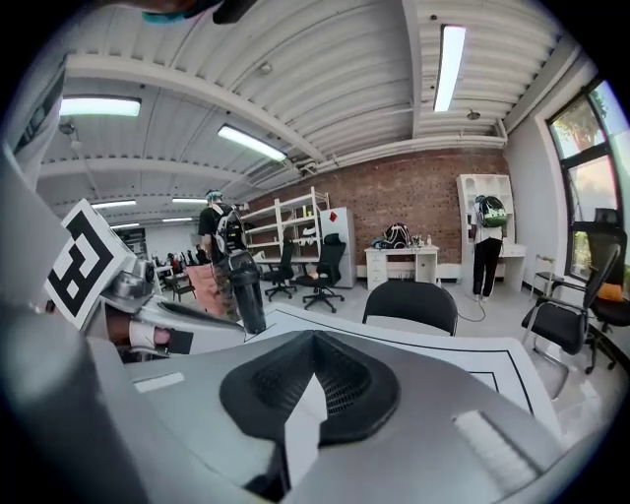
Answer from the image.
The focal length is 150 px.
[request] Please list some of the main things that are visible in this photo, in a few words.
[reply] Chairs, desks, backpacks, two people, shelves, ceiling lights, window
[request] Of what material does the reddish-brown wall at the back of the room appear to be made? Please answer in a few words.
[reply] Brick
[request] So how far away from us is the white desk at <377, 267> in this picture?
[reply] 245 centimetres
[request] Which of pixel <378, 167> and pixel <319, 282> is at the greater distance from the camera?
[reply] pixel <378, 167>
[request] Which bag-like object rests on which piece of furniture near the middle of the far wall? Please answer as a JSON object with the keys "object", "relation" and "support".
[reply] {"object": "backpack", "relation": "on", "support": "white desk"}
